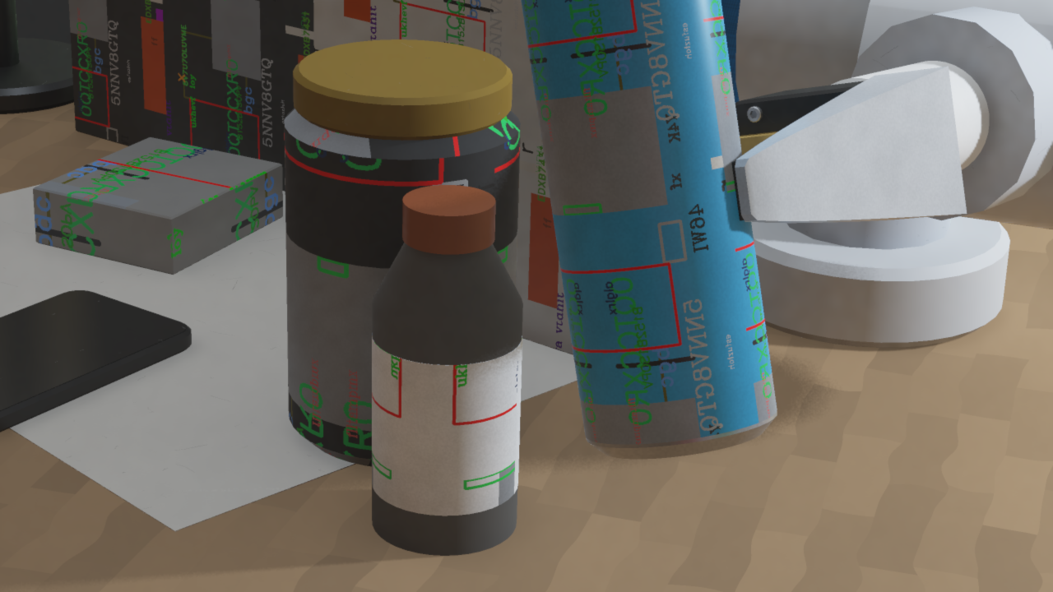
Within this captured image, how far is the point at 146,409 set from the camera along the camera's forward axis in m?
0.820

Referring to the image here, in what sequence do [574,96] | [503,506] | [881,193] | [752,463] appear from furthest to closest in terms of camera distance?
[752,463] > [503,506] > [881,193] > [574,96]

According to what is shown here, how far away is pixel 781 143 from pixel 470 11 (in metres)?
0.296

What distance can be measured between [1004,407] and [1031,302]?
0.378 ft

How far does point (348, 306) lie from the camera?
29.66 inches

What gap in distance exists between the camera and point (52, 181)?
0.975 metres

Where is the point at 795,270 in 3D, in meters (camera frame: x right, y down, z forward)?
(0.110, -0.011, 0.889)

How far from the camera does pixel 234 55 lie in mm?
1043

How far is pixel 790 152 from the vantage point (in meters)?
0.589

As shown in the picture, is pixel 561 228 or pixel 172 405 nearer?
pixel 561 228

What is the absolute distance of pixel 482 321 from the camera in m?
0.695

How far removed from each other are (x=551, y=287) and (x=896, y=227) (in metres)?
0.147

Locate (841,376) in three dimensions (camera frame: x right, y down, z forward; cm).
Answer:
(12.6, 3.2, 86.6)

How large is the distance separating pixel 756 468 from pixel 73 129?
49.2cm

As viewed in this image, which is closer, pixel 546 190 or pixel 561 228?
pixel 561 228

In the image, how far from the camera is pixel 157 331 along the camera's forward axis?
2.847 feet

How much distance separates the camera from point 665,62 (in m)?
0.563
